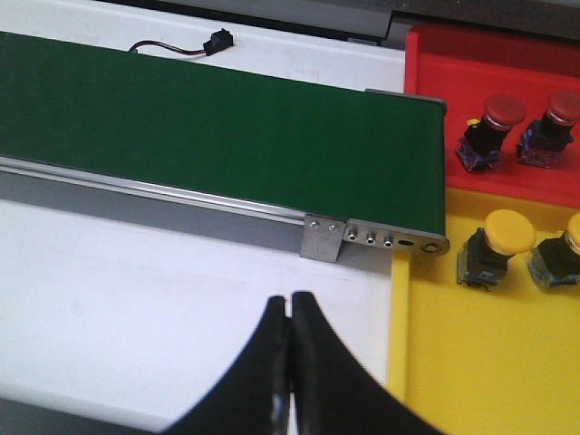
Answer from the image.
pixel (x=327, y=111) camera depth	0.413 metres
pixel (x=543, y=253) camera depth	0.384 metres
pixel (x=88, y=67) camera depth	0.431 metres
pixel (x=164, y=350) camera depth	0.355 metres
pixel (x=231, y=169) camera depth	0.370 metres
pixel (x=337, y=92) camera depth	0.428 metres
